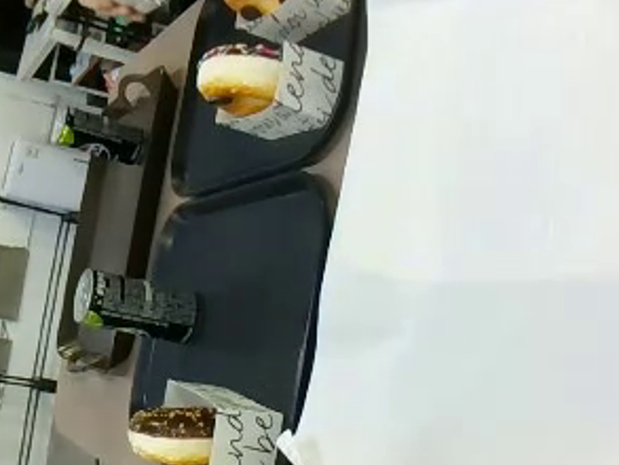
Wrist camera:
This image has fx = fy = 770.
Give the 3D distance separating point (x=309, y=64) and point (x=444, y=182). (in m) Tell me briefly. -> Just about 0.185 m.
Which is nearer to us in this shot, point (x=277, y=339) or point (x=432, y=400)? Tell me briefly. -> It looks like point (x=432, y=400) is nearer.
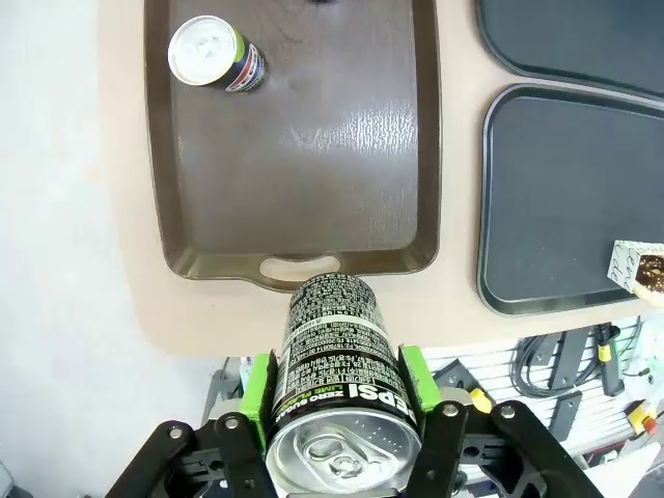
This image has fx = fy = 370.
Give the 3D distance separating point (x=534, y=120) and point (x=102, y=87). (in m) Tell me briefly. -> Just about 0.473 m.
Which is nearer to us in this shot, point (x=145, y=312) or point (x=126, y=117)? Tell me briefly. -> It looks like point (x=126, y=117) is nearer.
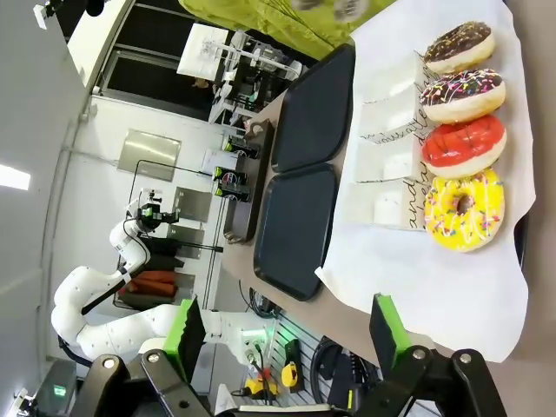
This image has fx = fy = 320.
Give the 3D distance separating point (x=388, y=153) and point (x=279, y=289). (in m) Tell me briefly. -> Just about 0.385 m.
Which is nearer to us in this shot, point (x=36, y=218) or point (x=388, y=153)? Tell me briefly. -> It looks like point (x=388, y=153) is nearer.
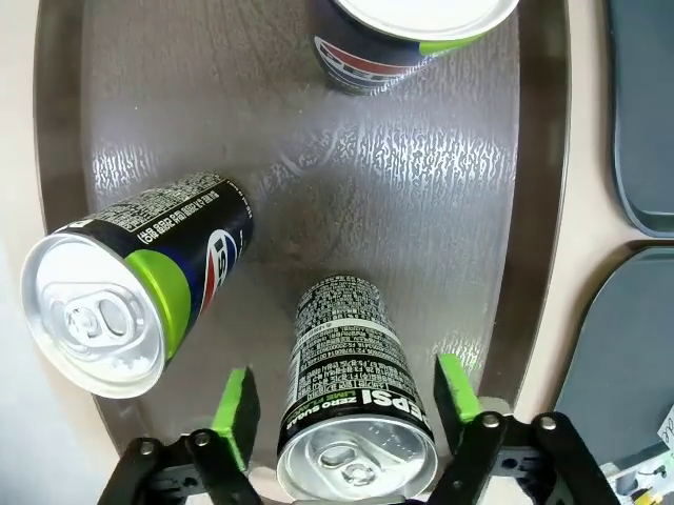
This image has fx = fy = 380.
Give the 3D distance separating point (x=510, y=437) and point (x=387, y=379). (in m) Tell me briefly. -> Just about 0.042 m.
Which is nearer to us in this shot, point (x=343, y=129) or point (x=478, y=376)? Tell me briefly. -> It looks like point (x=343, y=129) is nearer.
